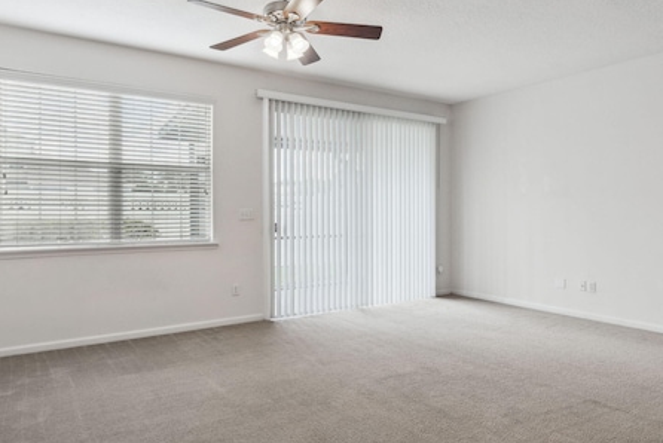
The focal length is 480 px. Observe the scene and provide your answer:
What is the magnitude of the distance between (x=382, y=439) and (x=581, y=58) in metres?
4.33

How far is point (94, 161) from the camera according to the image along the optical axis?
180 inches

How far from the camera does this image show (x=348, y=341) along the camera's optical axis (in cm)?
452

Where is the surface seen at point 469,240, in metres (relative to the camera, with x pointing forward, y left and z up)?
(6.82, -1.98, -0.27)

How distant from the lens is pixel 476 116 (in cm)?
666

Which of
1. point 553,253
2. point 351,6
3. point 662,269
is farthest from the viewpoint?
point 553,253

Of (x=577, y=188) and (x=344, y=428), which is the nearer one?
(x=344, y=428)

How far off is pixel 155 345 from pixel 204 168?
1.84m

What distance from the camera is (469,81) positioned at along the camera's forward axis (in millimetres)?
5757

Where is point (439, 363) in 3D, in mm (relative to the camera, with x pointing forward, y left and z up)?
(3812, -869, -1140)

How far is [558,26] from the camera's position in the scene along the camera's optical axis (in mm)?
3996

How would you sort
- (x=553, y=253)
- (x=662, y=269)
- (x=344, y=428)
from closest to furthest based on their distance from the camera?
(x=344, y=428), (x=662, y=269), (x=553, y=253)

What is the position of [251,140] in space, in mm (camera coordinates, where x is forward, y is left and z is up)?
(5366, 866, 889)

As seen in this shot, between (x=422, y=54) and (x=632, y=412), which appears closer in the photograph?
(x=632, y=412)

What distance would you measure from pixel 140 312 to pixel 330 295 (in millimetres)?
2139

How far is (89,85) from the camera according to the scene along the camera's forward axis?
4.51 meters

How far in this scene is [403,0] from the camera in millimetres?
3569

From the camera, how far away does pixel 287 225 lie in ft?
18.1

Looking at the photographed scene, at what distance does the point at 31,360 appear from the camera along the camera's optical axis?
405cm

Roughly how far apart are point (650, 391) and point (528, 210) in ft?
10.3

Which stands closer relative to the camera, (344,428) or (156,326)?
(344,428)

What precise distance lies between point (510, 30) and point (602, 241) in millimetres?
2587

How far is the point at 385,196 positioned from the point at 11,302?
4174mm
